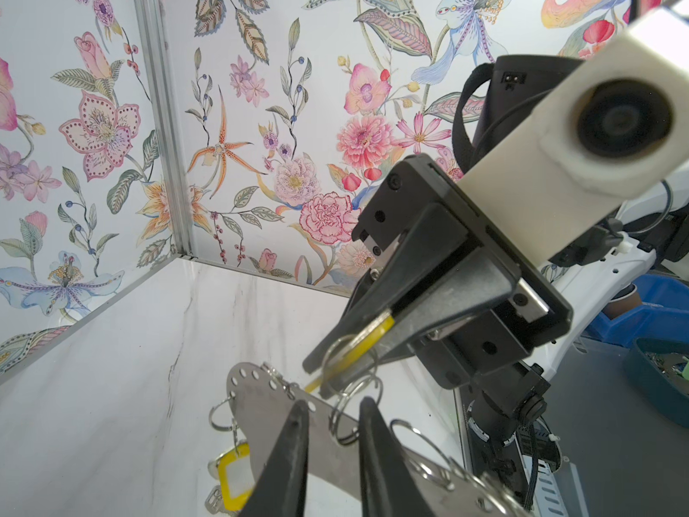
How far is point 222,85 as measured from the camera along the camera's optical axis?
24.99 inches

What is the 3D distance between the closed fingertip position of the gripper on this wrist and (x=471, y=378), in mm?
84

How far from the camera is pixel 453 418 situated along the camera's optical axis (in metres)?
0.489

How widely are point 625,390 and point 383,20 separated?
0.803 m

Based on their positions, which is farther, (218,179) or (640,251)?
(218,179)

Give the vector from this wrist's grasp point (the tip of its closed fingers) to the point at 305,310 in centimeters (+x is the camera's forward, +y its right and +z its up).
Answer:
(56.8, -8.6, -6.2)

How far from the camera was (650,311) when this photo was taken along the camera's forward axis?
25.56 inches

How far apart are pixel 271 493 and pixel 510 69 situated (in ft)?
0.682

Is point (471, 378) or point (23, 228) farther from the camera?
point (23, 228)

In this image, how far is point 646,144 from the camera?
0.251ft

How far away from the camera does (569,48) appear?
1.629 feet

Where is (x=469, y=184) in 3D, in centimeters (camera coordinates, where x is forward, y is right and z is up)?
(13.9, 5.9, 3.3)

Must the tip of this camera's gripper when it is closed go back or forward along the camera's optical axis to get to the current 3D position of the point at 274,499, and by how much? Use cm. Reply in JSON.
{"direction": "back", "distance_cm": 3.5}

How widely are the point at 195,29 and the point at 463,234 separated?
748 millimetres

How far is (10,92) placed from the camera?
41.9cm

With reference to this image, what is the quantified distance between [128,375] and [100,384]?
38 millimetres

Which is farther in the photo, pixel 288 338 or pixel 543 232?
pixel 288 338

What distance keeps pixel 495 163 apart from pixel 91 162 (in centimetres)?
72.9

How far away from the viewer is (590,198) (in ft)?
0.326

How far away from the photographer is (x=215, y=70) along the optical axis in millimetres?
624

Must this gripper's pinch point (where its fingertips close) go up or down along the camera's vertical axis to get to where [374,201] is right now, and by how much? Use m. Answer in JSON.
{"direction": "up", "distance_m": 0.077}

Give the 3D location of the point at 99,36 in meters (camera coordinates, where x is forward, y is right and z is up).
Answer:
(0.517, -0.460, 0.388)

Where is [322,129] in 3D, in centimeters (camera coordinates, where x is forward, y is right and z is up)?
(63.5, -5.0, 26.9)

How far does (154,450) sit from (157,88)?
68.1 cm

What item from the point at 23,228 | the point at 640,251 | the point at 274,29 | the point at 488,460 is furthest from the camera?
the point at 274,29

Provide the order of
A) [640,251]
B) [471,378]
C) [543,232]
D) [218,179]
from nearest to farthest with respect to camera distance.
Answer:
1. [543,232]
2. [471,378]
3. [640,251]
4. [218,179]

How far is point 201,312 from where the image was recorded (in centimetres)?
61.9
